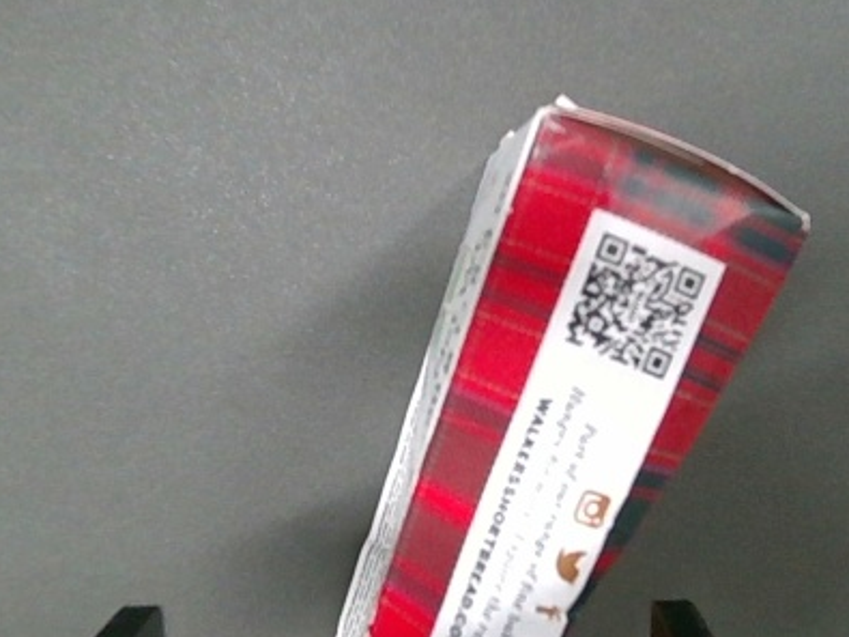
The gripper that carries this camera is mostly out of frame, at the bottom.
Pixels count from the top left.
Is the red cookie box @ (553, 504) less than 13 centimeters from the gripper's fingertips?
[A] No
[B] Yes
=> B
